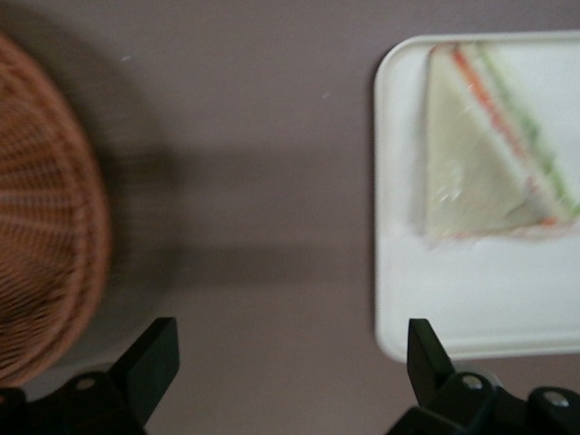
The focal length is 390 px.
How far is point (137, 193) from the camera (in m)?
0.305
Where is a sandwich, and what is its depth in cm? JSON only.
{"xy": [493, 153], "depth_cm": 30.9}
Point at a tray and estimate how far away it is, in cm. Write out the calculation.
Position in the image: (502, 295)
Opposite edges: (508, 34), (510, 355)
Size in pixels = sqrt((510 - 508)^2 + (355 - 34)^2) = 321 px
True size ≈ 27.4 cm
Distance = focal length * true size / size in pixels = 390 * 27.4 / 321 = 33.3 cm
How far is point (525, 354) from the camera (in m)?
0.356
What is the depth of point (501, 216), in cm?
32.2
